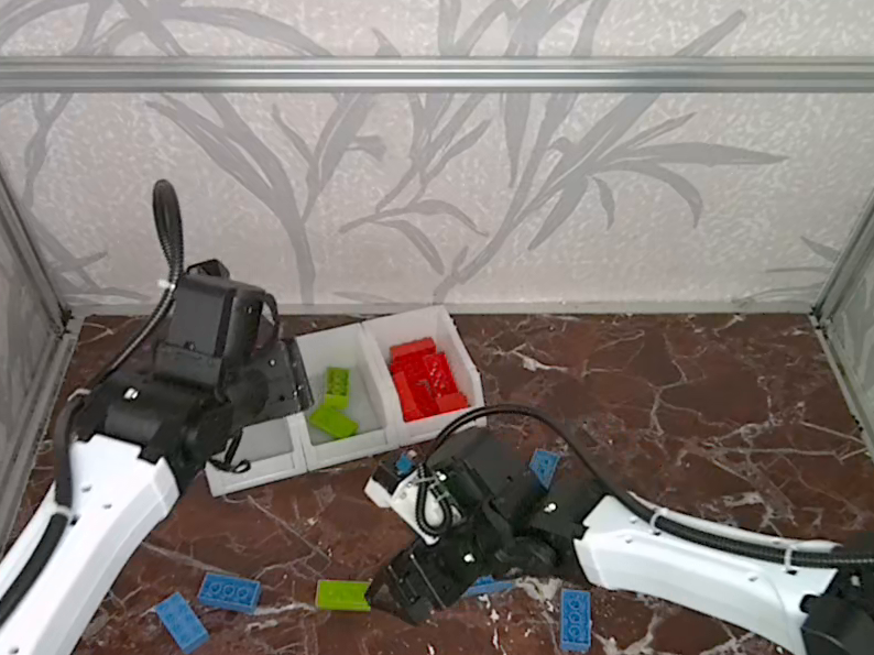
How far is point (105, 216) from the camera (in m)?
1.13
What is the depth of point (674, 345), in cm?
119.4
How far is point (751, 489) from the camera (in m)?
1.04
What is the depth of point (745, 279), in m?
1.25
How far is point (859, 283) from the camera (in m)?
1.19
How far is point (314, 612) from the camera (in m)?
0.92
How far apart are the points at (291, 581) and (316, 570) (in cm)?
3.2
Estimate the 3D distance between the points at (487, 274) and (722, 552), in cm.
75.0
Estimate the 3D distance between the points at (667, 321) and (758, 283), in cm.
16.3
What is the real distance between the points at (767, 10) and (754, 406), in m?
0.50
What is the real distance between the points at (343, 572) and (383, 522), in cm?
8.3
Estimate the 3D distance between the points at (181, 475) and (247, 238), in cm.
69.4
